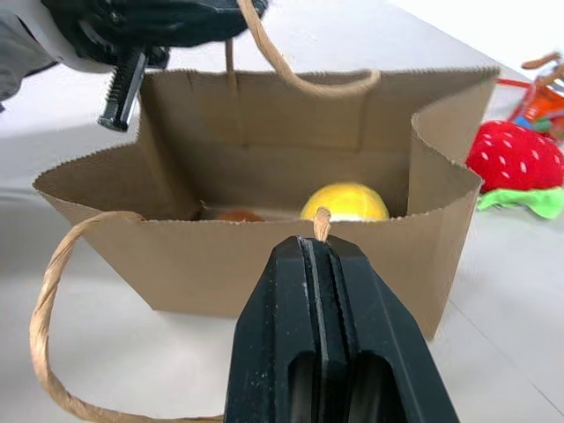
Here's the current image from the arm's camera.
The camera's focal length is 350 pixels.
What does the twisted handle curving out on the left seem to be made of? Twisted paper cord
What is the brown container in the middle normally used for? Carrying things, such as shopping
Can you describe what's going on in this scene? A brown bag with twisted handles lies open on a pale surface, with a rounded yellow item and something brown partly visible inside. Black robotic grippers reach in from the bottom and the upper left, and the lower one seems to be holding the bag's near edge or handle. Some colorful items, including a red one with white spots, sit off to the right.
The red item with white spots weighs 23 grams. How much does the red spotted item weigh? The red spotted item weighs 23 grams.
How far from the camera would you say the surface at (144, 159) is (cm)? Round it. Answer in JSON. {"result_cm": 23}
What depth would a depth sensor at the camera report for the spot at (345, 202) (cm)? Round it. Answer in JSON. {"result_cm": 23}
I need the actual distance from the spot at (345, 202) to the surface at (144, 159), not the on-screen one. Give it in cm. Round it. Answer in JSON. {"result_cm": 13}
